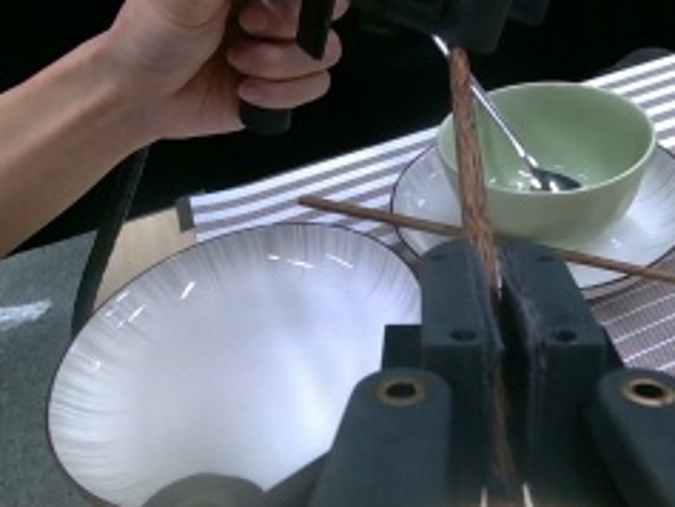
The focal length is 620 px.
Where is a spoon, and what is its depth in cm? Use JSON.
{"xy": [548, 175], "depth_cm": 37.9}
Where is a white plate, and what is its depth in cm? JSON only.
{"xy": [220, 357], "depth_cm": 32.8}
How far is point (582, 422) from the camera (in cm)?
7.7
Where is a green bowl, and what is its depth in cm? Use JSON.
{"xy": [585, 132], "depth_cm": 38.8}
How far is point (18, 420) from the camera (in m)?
1.174
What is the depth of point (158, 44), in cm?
25.6
